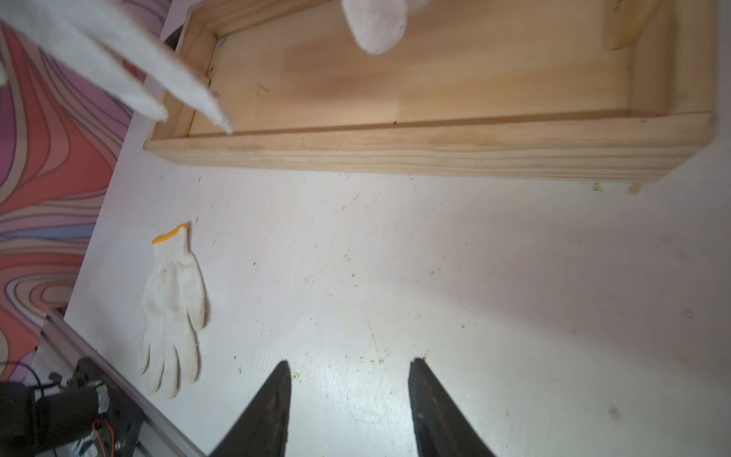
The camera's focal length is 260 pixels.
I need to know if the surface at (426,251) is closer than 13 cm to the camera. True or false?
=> false
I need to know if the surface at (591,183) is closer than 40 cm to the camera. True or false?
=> true
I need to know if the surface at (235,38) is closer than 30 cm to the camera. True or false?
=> false
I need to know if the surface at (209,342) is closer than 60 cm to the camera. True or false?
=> true
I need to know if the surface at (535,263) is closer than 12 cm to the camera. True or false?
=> false
